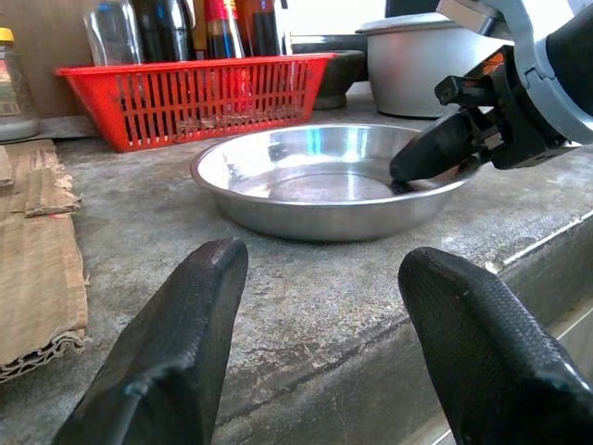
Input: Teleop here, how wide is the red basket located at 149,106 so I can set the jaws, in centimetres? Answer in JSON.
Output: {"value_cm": 8.4}
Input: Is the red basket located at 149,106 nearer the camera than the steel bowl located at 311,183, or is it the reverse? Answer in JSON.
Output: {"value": "steel bowl"}
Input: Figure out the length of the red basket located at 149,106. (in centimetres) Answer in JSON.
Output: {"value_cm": 26.0}
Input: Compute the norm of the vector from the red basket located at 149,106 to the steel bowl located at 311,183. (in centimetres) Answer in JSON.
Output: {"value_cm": 21.0}
